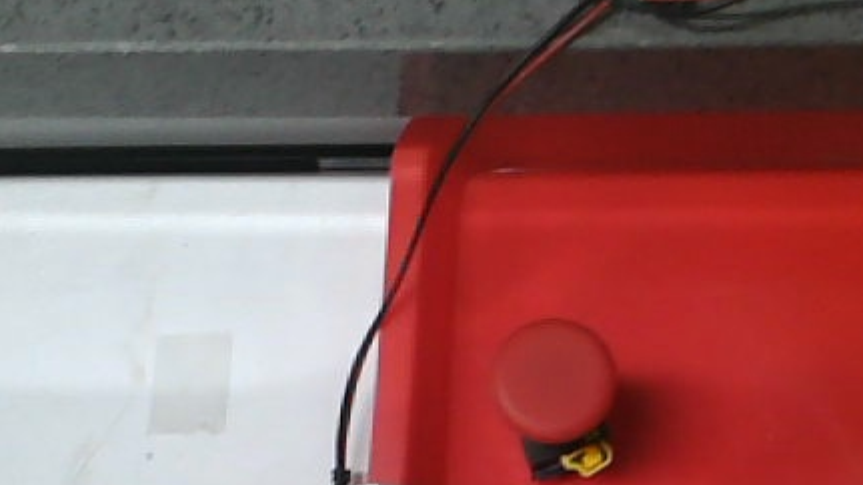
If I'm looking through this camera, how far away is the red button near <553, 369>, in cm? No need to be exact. 29 centimeters
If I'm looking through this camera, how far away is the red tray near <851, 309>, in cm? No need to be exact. 36 centimeters
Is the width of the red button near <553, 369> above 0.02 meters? yes
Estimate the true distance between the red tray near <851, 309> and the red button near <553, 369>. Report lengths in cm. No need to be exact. 14 centimeters
